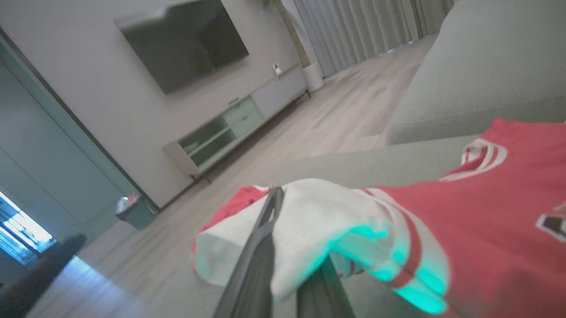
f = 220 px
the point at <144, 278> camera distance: 122 centimetres
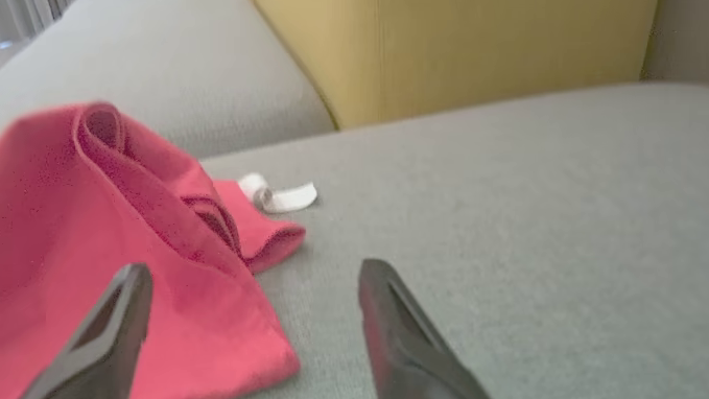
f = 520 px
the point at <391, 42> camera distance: 52 centimetres
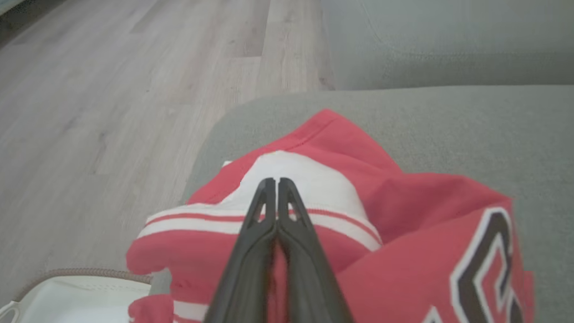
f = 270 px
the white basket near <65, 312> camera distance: 44 centimetres
